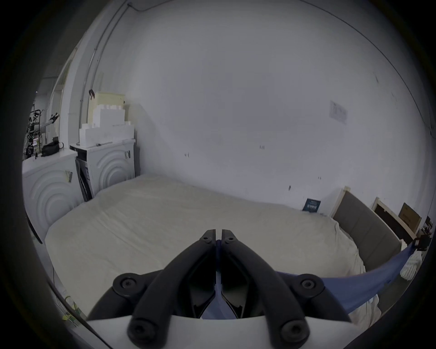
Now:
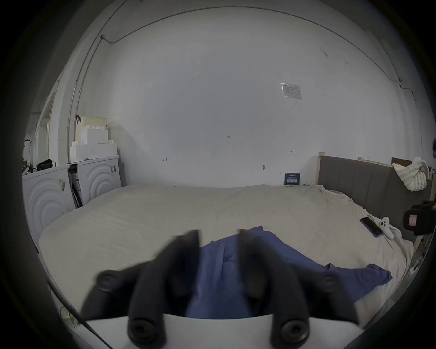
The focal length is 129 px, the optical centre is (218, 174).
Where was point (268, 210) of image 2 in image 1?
[286, 247]
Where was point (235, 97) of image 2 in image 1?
[279, 103]
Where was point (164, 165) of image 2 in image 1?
[184, 160]
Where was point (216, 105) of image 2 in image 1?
[256, 108]
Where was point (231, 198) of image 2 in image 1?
[253, 222]
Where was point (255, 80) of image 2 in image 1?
[305, 90]
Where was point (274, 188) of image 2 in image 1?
[294, 213]
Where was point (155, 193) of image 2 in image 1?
[172, 195]
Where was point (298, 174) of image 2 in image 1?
[319, 202]
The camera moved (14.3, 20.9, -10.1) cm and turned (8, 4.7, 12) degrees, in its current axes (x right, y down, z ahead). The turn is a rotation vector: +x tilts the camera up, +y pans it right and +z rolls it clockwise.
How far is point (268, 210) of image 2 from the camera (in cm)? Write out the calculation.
In image 1: (286, 247)
Lens distortion: too large to triangulate
Estimated depth ≈ 66.7 cm
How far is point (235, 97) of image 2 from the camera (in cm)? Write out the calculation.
In image 1: (279, 103)
Lens distortion: too large to triangulate
Estimated depth ≈ 106.2 cm
